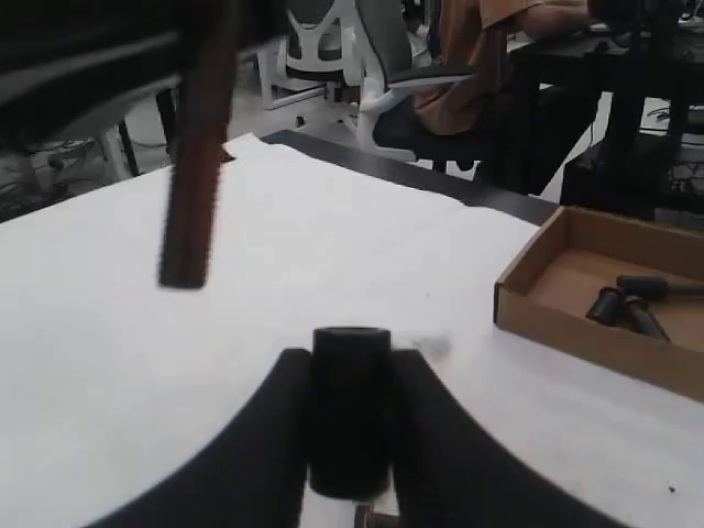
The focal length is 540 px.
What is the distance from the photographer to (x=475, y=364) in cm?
39.7

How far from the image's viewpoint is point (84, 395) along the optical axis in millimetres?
395

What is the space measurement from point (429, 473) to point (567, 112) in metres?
1.677

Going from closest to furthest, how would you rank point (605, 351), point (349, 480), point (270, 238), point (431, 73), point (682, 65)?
point (349, 480) → point (605, 351) → point (270, 238) → point (682, 65) → point (431, 73)

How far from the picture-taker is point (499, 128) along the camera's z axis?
65.27 inches

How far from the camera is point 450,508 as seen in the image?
0.211ft

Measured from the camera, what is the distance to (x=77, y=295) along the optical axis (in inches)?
20.19

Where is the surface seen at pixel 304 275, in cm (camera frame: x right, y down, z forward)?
(-4.7, 3.4, 51.6)

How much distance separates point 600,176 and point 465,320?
4.396ft

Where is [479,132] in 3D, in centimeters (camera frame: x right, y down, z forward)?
(39.5, -33.6, 169.7)

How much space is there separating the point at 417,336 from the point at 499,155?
136.7 centimetres

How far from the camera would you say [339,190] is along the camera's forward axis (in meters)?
0.691

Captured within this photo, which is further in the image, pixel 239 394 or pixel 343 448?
pixel 239 394

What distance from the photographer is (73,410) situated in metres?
0.382

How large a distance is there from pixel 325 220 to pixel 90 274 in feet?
0.813

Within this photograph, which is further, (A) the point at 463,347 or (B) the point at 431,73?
(B) the point at 431,73

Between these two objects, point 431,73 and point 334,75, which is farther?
point 334,75

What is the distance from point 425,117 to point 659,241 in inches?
52.09

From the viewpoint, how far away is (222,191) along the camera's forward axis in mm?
710

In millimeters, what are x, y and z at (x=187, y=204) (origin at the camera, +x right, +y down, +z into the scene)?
(-31, -7, 100)

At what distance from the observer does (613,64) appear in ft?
3.965

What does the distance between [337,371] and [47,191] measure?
2692 millimetres

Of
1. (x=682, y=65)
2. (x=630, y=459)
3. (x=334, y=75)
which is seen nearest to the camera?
(x=630, y=459)
